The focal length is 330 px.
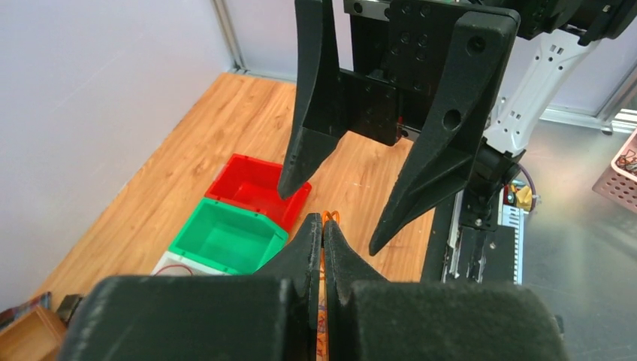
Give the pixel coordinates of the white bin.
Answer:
(167,262)

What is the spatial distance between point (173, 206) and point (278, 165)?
0.880 ft

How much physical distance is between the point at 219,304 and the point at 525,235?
71.3 cm

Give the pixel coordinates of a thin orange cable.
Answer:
[330,216]

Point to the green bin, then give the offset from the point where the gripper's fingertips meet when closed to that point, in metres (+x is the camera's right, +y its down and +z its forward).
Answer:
(197, 239), offset (-0.251, 0.091, 0.491)

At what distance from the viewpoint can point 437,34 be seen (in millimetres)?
157

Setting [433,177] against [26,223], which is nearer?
[433,177]

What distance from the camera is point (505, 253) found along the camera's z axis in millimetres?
600

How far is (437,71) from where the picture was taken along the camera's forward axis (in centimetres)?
17.0

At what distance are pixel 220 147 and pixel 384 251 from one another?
0.482 metres

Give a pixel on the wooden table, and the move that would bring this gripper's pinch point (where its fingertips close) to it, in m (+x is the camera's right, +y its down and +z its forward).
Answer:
[218, 120], offset (-0.289, -0.191, 0.735)

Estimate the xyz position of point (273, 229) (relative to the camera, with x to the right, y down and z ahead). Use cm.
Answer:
(-9.5, 8.5, 61.3)

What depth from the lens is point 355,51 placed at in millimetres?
204

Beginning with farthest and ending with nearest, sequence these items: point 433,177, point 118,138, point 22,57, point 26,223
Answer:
1. point 118,138
2. point 26,223
3. point 22,57
4. point 433,177

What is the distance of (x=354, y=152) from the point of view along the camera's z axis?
77.8cm

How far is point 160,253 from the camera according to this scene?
26.14 inches

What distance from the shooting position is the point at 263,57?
3.341ft

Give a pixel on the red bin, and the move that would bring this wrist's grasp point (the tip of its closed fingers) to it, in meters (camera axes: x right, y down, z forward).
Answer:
[248, 171], offset (-0.167, -0.045, 0.569)

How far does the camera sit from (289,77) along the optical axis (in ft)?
3.409

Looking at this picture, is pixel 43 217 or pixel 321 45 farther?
pixel 43 217

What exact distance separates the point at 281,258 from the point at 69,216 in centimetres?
77.6

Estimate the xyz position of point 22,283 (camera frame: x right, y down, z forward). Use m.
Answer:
(-0.581, 0.191, 0.617)
